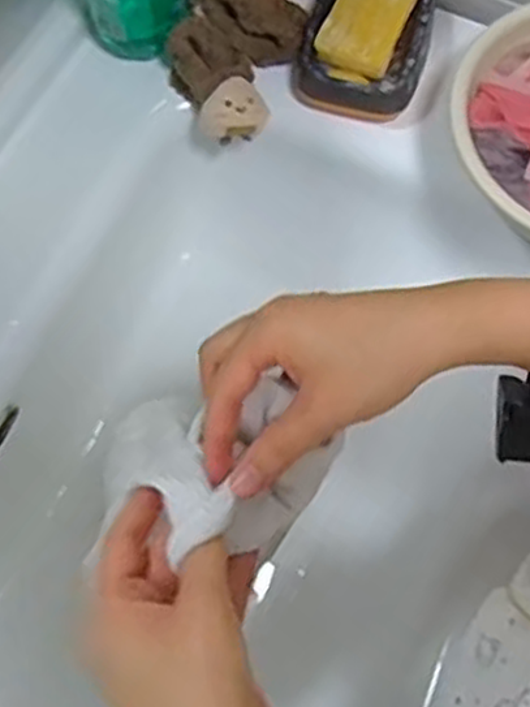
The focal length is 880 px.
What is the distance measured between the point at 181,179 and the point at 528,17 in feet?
0.989

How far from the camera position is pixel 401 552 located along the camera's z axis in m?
0.656

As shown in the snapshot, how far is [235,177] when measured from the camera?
713mm

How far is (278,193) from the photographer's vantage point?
0.712 metres

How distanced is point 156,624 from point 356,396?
4.54 inches

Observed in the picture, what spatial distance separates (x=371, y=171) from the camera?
676 mm

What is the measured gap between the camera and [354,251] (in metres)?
0.719

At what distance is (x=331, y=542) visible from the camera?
26.14 inches

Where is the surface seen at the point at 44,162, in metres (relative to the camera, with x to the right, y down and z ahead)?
(-0.169, -0.149, 0.674)

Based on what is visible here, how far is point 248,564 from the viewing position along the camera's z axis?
0.412 metres

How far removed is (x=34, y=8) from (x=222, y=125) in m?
0.162

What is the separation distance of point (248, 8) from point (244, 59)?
40 millimetres

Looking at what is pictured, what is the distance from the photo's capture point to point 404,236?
2.283ft

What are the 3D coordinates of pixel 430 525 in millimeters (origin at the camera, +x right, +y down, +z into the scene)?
(118, 116, 655)

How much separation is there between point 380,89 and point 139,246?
0.239 m

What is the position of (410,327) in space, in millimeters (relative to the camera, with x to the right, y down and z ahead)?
(63, -13, 383)

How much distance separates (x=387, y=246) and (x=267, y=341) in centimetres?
34.1

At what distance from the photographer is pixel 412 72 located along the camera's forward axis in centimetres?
62.5
